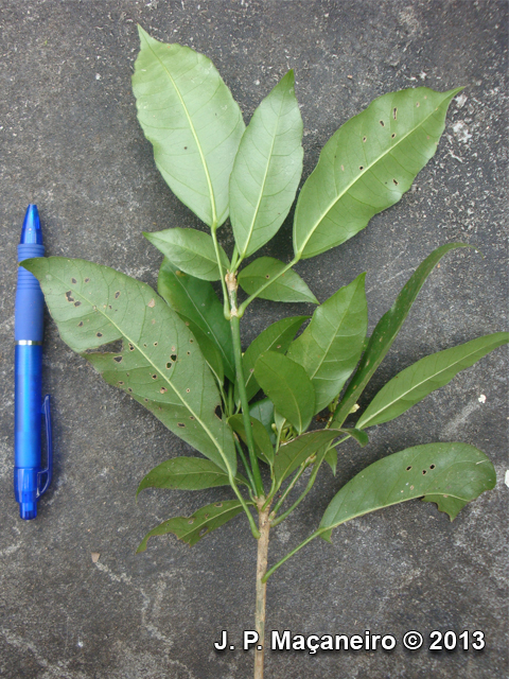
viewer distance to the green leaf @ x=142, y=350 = 0.225 m
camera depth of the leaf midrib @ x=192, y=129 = 0.227 m
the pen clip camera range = 0.260 m
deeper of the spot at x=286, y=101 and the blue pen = The blue pen
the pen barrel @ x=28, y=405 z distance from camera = 0.255 m
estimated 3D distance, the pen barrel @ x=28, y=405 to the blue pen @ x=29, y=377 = 0.014 m
